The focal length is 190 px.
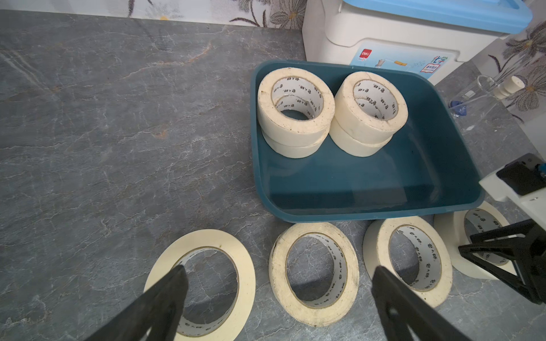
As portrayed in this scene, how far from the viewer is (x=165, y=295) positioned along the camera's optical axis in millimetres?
81

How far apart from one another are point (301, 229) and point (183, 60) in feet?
1.213

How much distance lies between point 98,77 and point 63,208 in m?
0.214

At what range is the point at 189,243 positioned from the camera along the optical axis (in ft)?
0.726

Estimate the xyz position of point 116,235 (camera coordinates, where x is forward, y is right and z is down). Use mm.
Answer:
(243, -207, 80)

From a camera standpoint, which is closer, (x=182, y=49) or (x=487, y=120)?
(x=182, y=49)

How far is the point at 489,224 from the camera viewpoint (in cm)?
32.0

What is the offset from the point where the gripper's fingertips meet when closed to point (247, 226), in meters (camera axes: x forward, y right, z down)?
(0.179, -0.044, 0.029)

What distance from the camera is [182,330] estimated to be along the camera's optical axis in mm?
195

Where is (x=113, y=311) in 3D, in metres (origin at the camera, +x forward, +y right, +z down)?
(0.215, -0.186, 0.152)

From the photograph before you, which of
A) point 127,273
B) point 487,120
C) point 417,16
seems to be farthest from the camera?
point 487,120

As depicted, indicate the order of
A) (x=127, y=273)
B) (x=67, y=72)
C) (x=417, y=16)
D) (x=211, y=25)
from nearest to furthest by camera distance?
1. (x=127, y=273)
2. (x=417, y=16)
3. (x=67, y=72)
4. (x=211, y=25)

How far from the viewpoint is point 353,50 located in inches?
12.35

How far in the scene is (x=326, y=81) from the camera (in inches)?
13.86

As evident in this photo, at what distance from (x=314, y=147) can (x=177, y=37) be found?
0.358 metres

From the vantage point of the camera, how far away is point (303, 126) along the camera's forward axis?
0.861 ft

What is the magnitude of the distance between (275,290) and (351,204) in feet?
0.565

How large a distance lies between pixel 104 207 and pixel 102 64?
25.1cm

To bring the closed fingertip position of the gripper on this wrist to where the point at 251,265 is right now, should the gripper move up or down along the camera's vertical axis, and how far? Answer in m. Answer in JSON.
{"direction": "down", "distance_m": 0.057}

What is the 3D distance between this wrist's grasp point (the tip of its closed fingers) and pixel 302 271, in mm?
191

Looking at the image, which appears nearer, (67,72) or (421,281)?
(421,281)

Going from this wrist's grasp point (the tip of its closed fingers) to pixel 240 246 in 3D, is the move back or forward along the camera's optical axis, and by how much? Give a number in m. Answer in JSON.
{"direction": "forward", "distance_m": 0.134}

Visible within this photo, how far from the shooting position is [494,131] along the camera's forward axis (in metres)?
0.454

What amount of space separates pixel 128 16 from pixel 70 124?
0.253 meters

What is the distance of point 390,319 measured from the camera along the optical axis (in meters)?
0.079

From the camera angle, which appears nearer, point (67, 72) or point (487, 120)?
point (67, 72)

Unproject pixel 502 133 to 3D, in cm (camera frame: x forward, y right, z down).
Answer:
(45.8, 54.5, -7.9)
